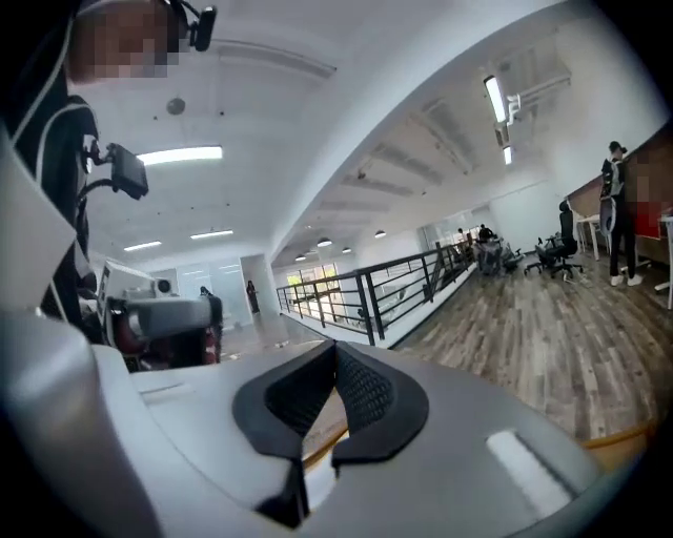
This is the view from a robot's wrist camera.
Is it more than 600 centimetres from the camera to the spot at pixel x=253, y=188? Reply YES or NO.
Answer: NO
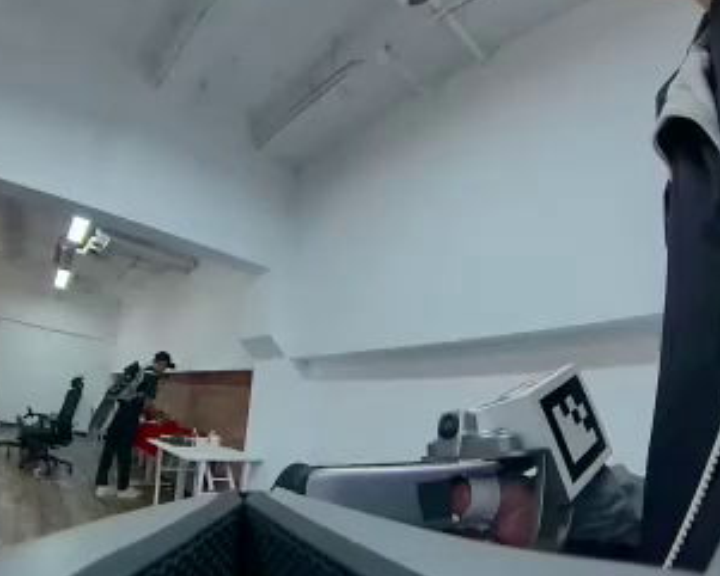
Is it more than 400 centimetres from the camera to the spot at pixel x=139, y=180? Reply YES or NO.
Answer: NO
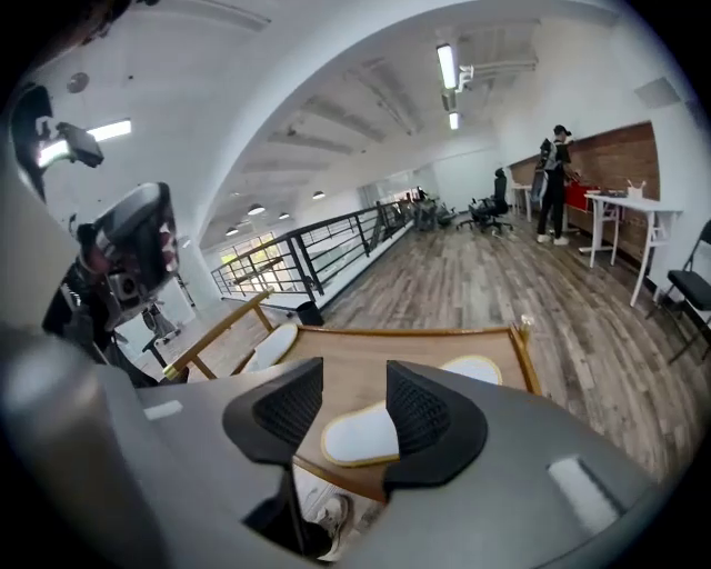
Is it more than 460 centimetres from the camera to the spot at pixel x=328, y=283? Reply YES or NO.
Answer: NO
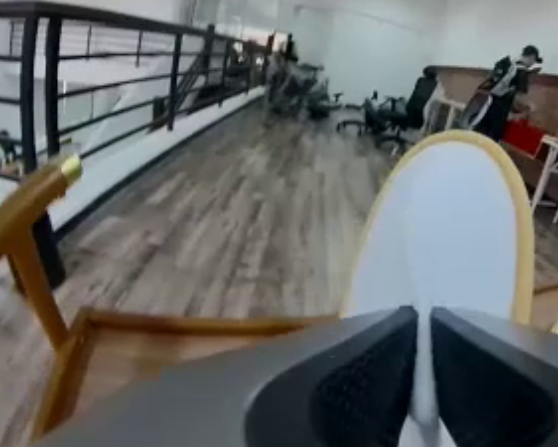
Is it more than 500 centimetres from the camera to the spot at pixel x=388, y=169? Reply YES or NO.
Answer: NO
